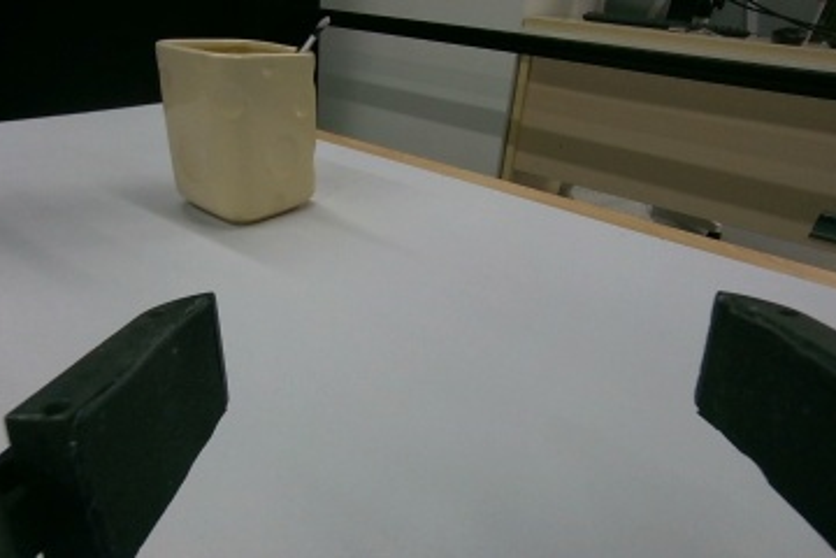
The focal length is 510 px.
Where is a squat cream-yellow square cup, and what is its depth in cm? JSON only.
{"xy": [238, 87], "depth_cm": 30.0}
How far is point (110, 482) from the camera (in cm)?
6.1
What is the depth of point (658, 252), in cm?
37.0
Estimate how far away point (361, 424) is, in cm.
19.9
